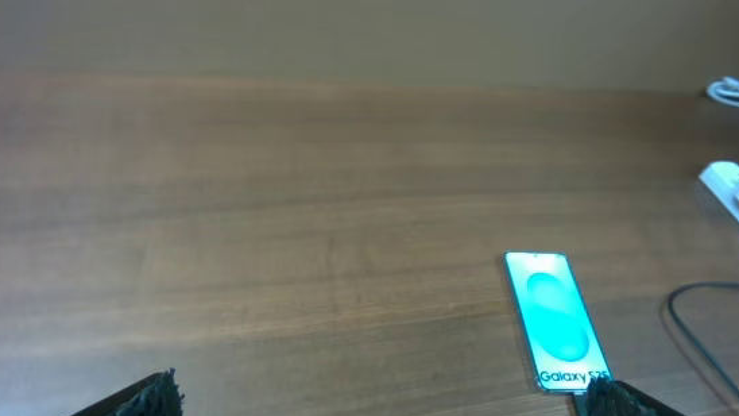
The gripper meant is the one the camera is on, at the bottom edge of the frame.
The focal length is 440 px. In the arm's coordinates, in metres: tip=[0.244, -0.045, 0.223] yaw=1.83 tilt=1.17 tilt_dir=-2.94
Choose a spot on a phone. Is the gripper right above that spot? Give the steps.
Phone: at (568, 357)
Going straight down, the gripper lands: below the picture
Offset right in the picture ≈ 0.191 m
Offset up in the picture ≈ 0.139 m
Picture right, in the arm's axes = (cos(yaw), sin(yaw)) = (cos(1.83), sin(1.83)) = (-0.256, 0.967)
Picture up, in the arm's axes = (-sin(yaw), cos(yaw)) = (-0.967, -0.256)
Move = offset right · picture right + offset up · picture up = 0.191 · (-0.256, 0.967) + 0.139 · (-0.967, -0.256) = (-0.183, 0.149) m
Target = tip + move = (0.244, -0.045) + (-0.183, 0.149) = (0.061, 0.104) m
Distance to move = √((-0.183)² + 0.149²) = 0.236 m
Lined up (within 0.02 m)? 0.236 ≥ 0.02, so no
